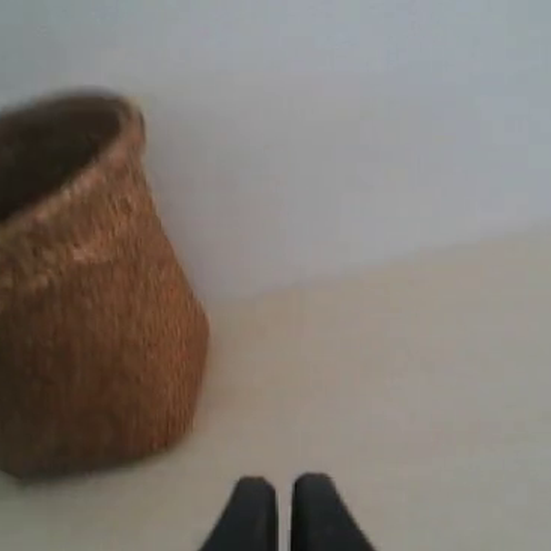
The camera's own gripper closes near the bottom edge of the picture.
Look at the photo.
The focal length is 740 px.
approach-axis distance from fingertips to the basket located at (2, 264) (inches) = 12.5
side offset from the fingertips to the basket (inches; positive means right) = -6.3
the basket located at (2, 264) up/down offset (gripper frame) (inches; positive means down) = 1.6
